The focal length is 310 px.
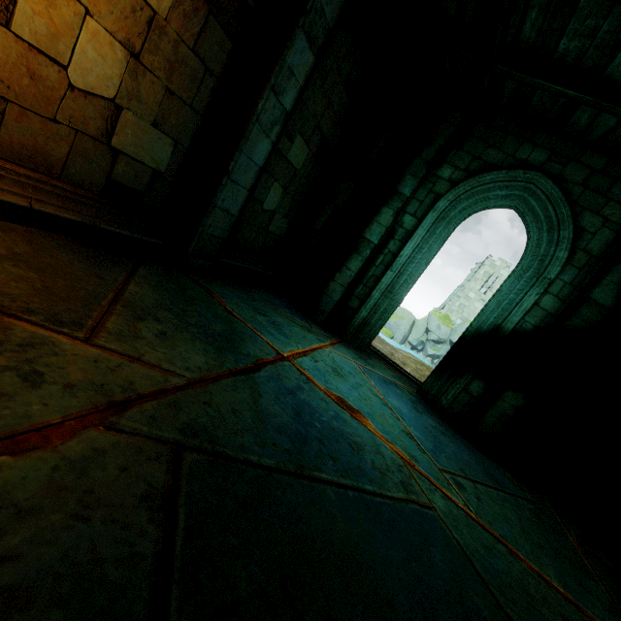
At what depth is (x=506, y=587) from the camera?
2381 mm

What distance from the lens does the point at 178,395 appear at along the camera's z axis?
6.91ft

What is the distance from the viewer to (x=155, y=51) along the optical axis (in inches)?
128

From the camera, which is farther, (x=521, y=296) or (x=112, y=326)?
(x=521, y=296)

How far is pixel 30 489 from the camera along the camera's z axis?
1.18 meters

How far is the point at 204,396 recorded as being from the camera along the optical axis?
88.9 inches

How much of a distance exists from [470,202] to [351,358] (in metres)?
3.65

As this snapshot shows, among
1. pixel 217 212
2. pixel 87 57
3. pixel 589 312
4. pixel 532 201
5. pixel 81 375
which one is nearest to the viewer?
pixel 81 375

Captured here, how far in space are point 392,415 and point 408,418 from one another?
0.43 meters

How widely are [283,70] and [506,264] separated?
6006 centimetres

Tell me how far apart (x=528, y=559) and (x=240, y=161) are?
18.3 ft

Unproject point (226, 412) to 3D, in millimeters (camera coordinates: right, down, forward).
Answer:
(-607, 740, 2244)

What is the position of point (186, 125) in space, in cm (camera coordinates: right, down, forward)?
(-158, -236, 396)

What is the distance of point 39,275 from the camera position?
2367mm

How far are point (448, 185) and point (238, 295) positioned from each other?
4.33 metres

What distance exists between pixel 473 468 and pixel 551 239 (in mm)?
4010

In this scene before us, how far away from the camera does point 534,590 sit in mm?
2568

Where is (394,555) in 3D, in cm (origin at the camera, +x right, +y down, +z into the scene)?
(54, 157, 199)

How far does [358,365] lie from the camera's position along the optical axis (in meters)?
5.45

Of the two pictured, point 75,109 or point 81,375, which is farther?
point 75,109

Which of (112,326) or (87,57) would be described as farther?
(87,57)

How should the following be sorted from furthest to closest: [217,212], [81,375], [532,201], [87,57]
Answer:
1. [532,201]
2. [217,212]
3. [87,57]
4. [81,375]

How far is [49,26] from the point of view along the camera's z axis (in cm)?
254
